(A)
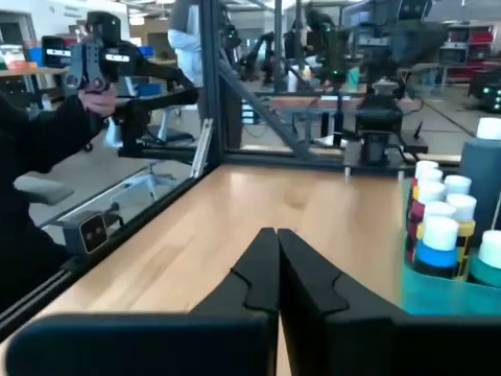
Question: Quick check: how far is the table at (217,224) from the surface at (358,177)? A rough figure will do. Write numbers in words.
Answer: three hundred thirty-nine millimetres

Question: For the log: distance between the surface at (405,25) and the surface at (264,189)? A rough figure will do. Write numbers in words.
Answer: three hundred fifty-six millimetres

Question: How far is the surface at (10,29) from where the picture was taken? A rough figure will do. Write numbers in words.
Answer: three thousand four hundred sixty-eight millimetres

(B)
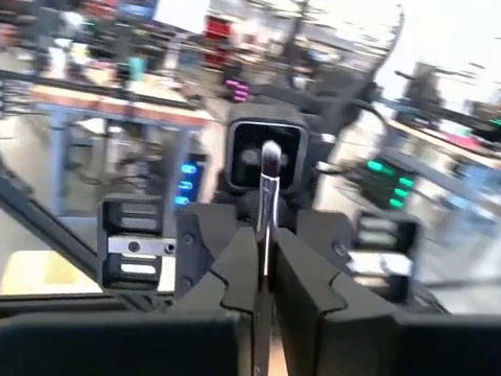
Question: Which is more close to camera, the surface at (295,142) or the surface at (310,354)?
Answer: the surface at (310,354)

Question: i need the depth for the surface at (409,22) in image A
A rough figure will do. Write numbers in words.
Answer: five hundred eight millimetres

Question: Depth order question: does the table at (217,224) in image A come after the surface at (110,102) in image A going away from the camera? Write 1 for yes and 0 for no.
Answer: 0

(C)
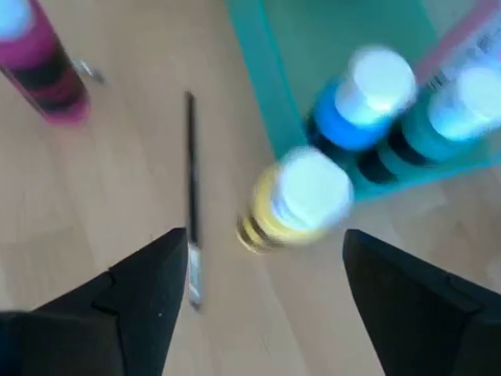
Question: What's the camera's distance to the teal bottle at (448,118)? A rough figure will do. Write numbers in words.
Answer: one hundred fifty-three millimetres

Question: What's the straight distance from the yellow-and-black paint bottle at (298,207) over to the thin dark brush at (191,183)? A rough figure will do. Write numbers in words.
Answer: one hundred ten millimetres

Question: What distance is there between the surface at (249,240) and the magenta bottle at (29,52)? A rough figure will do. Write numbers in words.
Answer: one hundred forty-three millimetres

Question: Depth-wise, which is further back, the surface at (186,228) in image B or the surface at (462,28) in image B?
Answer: the surface at (462,28) in image B

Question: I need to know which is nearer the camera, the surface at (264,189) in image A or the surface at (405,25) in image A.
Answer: the surface at (405,25) in image A

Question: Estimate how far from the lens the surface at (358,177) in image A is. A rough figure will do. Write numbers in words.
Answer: seven hundred eight millimetres

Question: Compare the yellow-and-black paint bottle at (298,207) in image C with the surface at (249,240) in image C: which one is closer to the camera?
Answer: the yellow-and-black paint bottle at (298,207) in image C

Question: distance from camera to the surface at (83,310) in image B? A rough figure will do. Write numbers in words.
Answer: four hundred twenty-four millimetres

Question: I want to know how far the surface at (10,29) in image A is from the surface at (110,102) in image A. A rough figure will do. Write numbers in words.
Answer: three thousand nine hundred thirty-one millimetres

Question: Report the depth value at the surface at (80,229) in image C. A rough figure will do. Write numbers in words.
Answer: one hundred ninety-eight millimetres

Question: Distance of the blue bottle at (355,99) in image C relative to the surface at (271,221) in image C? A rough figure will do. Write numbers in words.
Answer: sixty-one millimetres

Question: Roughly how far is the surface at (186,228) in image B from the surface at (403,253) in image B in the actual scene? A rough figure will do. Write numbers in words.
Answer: one hundred thirty-three millimetres

